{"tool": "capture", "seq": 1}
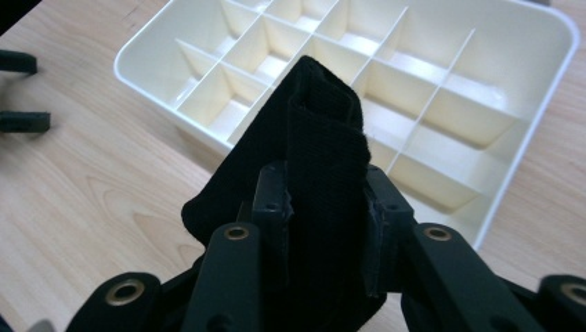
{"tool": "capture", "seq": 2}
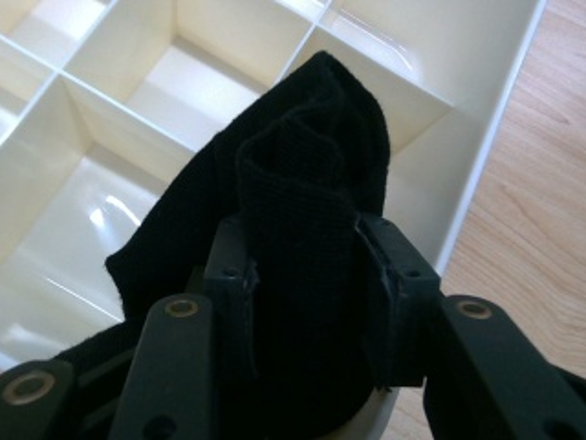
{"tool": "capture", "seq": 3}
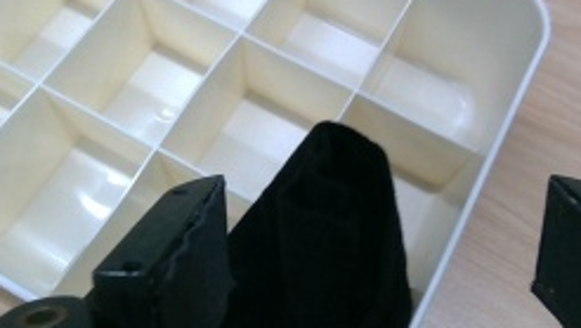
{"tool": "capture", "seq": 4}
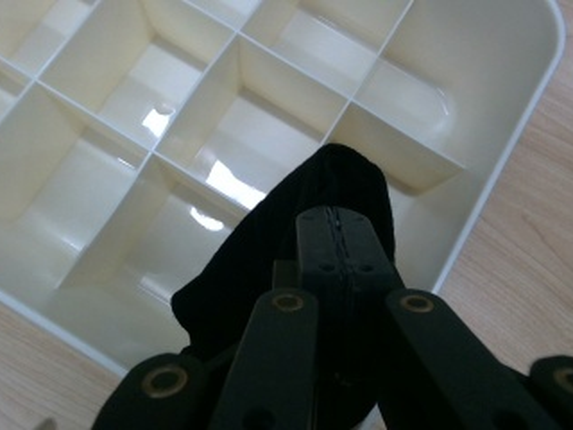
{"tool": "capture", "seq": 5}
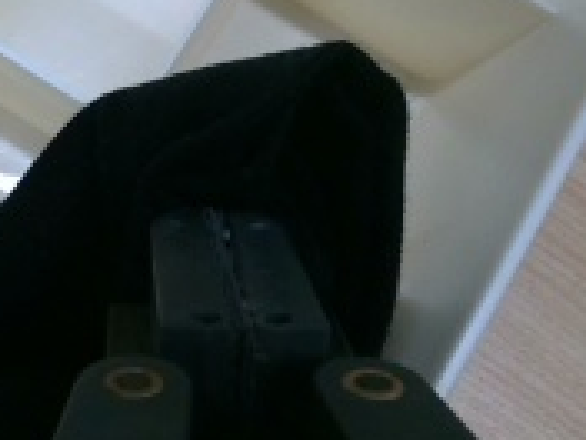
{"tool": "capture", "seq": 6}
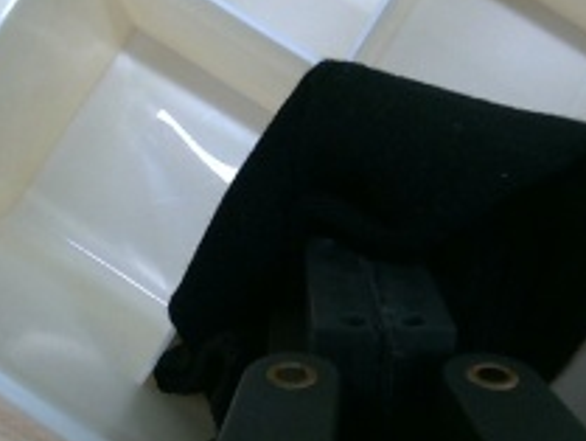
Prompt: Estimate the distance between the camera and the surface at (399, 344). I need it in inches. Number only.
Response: 3.0

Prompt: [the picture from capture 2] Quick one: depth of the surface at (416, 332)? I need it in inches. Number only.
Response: 2.9

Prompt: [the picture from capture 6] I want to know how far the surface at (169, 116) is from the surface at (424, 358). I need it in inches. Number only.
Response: 4.0

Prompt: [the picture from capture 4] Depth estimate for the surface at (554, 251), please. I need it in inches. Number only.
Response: 8.2

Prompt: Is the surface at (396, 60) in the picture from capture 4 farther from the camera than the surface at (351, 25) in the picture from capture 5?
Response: Yes.

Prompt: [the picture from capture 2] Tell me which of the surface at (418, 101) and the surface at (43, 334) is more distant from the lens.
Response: surface at (418, 101)

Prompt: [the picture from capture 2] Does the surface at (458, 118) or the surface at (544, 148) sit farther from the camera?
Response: surface at (544, 148)

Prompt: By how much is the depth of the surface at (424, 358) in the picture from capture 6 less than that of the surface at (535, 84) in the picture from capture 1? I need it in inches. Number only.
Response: 5.5

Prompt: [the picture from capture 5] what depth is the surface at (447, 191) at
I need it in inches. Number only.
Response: 5.9

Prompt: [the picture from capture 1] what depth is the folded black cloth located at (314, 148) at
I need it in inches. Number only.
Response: 3.1

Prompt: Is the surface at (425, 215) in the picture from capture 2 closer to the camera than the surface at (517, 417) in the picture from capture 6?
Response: No.

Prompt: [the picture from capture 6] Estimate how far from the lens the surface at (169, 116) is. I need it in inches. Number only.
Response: 6.1

